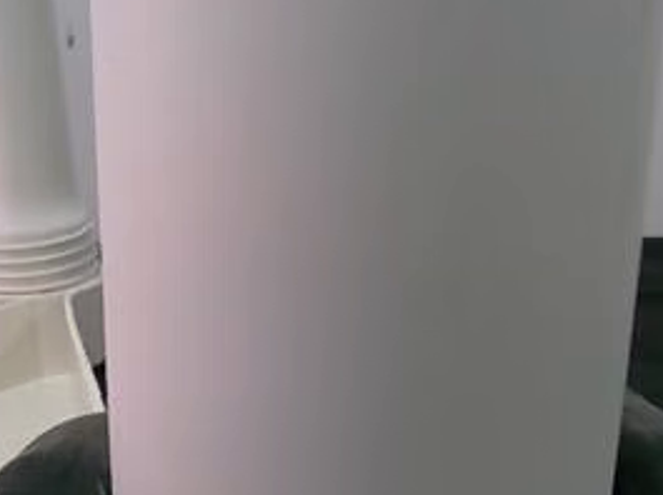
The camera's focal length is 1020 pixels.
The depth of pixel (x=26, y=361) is 34.4 cm.
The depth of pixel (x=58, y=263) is 36.0 cm.
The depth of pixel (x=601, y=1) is 6.1 cm.
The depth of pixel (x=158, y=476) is 6.4 cm.
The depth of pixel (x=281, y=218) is 5.9 cm.
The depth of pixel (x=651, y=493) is 6.9 cm.
